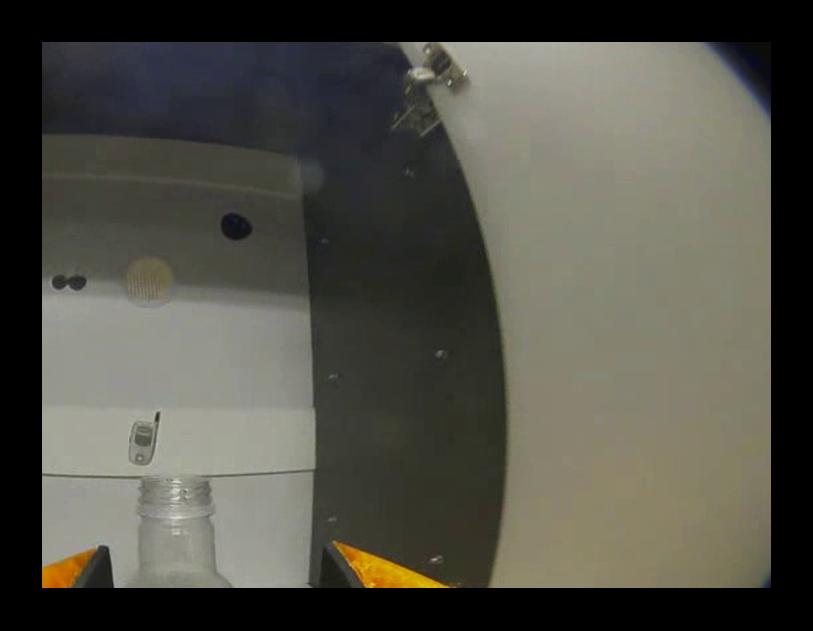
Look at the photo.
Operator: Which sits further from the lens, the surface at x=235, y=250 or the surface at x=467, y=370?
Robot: The surface at x=235, y=250
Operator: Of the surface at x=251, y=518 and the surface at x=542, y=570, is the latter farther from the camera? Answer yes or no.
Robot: No
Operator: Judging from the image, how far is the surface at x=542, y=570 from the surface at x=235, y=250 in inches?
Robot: 16.7 inches
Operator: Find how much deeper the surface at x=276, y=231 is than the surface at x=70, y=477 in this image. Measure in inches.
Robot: 8.0 inches
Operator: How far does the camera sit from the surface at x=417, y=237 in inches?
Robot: 12.0 inches
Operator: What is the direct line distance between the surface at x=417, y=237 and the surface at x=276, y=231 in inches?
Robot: 8.7 inches
